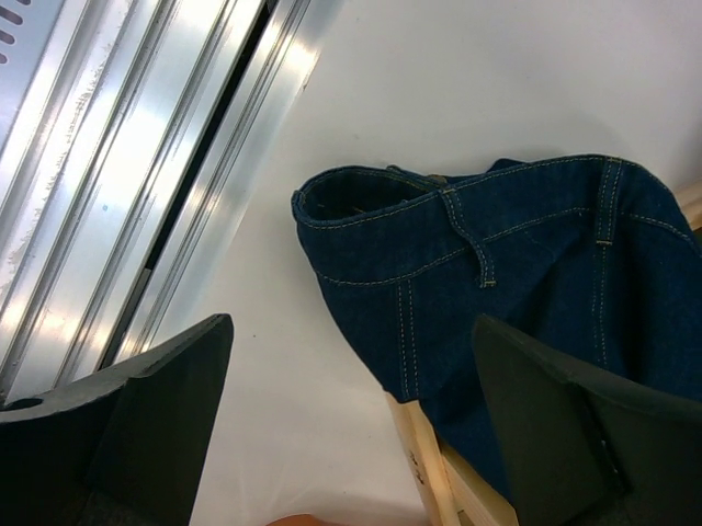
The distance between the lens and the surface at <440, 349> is 23.9 cm.
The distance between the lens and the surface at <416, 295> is 23.6 cm.
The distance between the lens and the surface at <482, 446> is 24.7 cm.
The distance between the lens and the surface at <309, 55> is 27.4 cm.
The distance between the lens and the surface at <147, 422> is 8.9 cm.
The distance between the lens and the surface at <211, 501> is 33.0 cm.
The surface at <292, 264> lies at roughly 30.3 cm from the camera.
